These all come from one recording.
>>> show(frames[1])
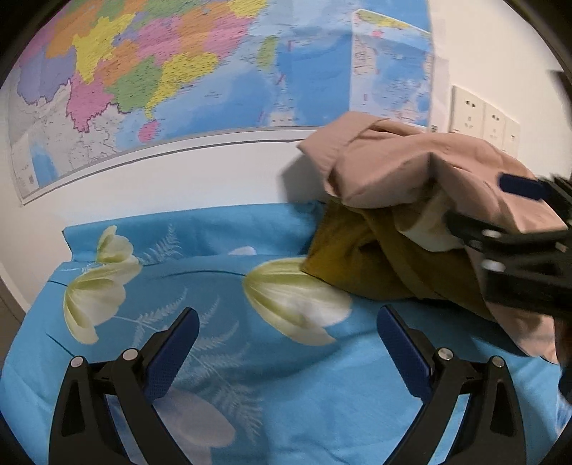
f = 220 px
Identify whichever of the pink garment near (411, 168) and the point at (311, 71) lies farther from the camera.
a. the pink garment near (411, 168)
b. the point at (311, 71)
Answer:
b.
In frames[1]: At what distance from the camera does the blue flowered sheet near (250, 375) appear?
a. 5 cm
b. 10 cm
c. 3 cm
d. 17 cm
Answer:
d.
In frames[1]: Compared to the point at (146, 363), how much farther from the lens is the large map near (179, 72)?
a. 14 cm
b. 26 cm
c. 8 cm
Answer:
a.
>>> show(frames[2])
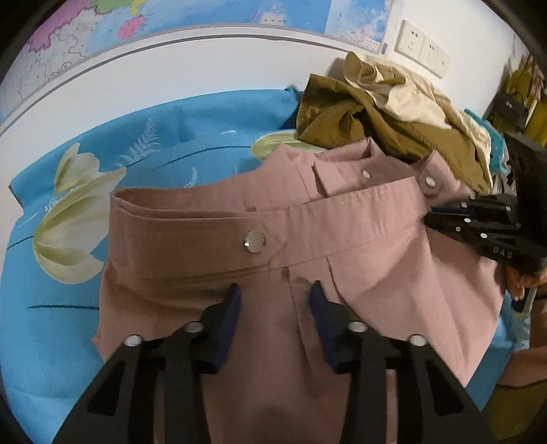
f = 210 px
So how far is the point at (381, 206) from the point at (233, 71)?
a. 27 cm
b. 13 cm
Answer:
a.
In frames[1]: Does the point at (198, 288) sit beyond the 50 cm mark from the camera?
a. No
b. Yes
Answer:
a.
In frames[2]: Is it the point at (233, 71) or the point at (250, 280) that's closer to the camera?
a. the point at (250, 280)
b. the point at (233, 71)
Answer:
a.
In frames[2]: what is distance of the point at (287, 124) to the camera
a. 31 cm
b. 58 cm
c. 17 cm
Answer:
a.
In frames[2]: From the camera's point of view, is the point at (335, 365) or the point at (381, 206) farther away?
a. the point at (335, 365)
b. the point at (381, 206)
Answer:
b.
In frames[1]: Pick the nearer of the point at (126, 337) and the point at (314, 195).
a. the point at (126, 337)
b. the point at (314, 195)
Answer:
a.
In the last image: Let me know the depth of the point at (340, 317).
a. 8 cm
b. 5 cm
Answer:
a.
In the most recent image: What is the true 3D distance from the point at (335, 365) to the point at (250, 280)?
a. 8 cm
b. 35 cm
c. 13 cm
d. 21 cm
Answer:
a.
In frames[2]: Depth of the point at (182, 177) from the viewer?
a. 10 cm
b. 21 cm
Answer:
b.
